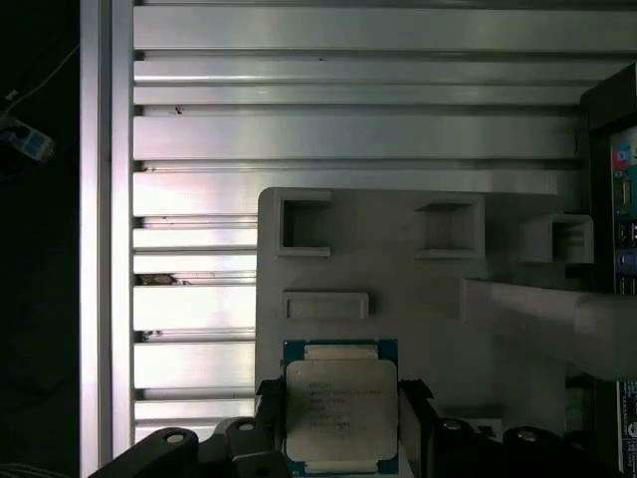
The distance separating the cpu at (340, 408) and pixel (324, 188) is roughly 6.4 in.
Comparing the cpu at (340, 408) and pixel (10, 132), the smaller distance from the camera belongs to the cpu at (340, 408).
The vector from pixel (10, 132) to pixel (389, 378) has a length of 50.2 in.
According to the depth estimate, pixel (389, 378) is 5.8 in from the camera.
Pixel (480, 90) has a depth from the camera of 11.2 in.
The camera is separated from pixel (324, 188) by 10.8 in.
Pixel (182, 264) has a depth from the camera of 10.8 in.
